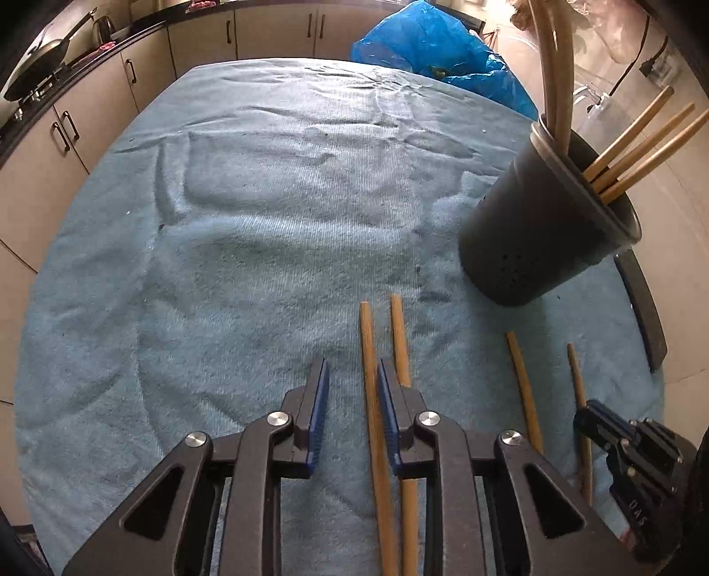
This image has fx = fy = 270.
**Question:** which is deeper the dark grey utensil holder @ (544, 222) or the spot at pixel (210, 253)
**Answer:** The spot at pixel (210, 253) is farther.

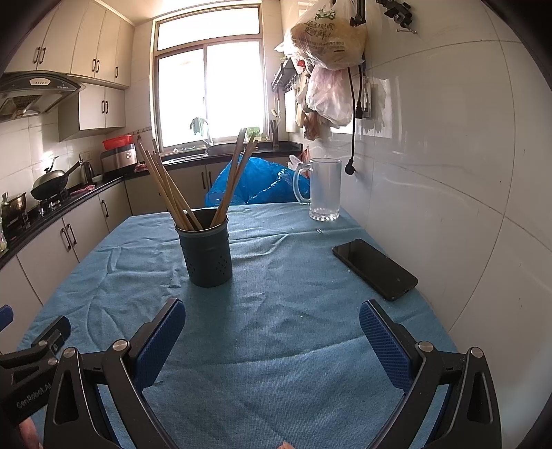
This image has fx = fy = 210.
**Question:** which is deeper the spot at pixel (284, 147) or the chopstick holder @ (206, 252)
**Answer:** The spot at pixel (284, 147) is farther.

